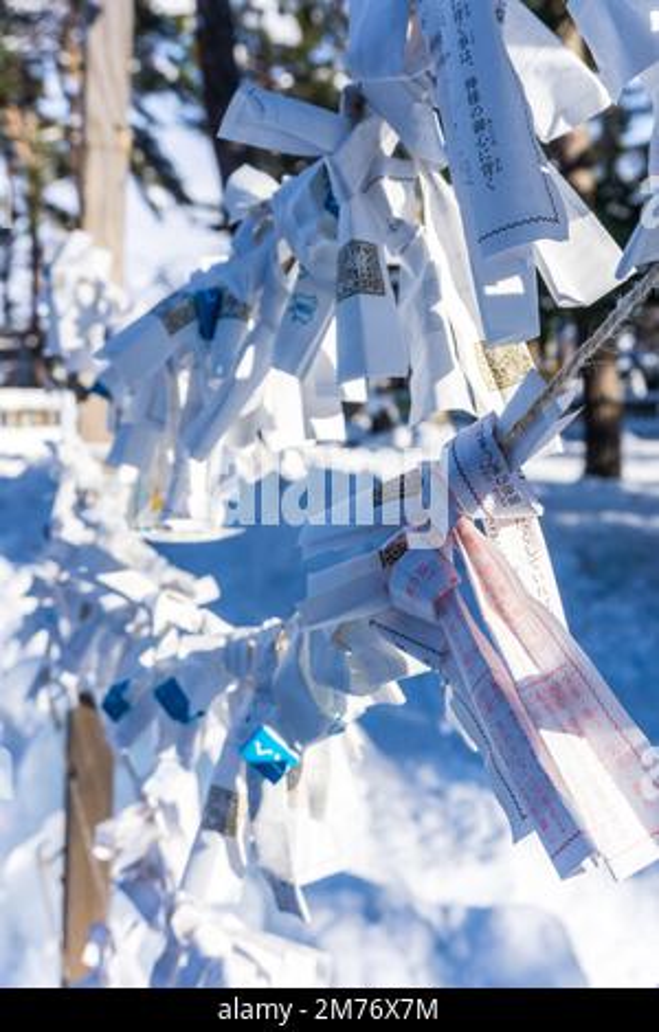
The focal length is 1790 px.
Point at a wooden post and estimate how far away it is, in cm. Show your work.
Location: (82, 833)
Opposite edges: (73, 984), (91, 699)
Apparent size = √((91 − 73)² + (984 − 699)²) = 286 px
Real size ≈ 45.0 cm
Distance from the camera = focal length × real size ÷ apparent size = 1790 × 45.0 ÷ 286 = 281.6 cm
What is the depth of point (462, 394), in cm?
169.5
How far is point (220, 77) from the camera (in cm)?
374.3
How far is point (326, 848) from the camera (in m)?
1.893
